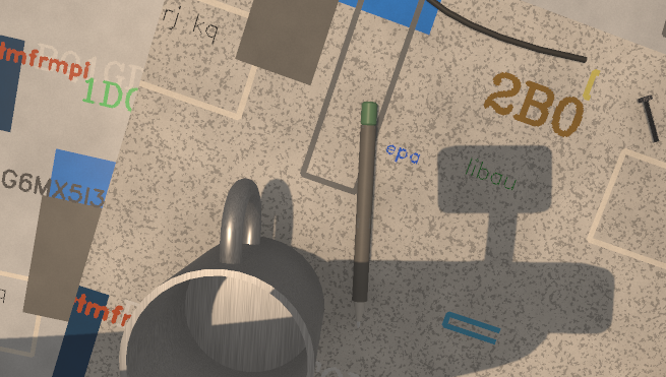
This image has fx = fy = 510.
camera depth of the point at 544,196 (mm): 293
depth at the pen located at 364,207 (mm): 288
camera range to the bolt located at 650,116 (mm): 282
